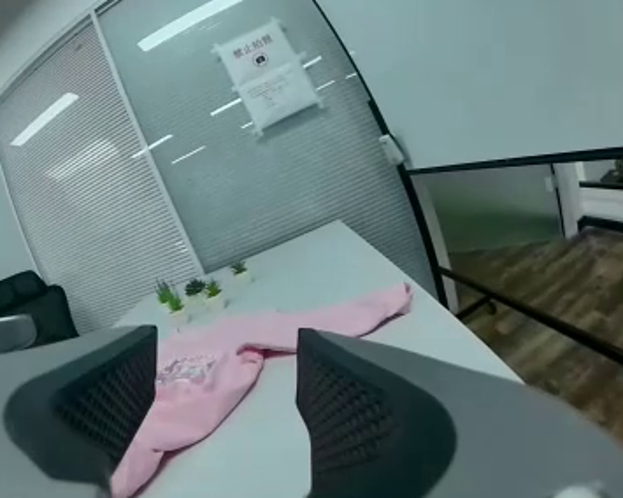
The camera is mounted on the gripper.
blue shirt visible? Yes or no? no
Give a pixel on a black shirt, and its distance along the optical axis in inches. I can't see the black shirt here.
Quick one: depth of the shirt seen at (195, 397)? approximately 14.8 inches
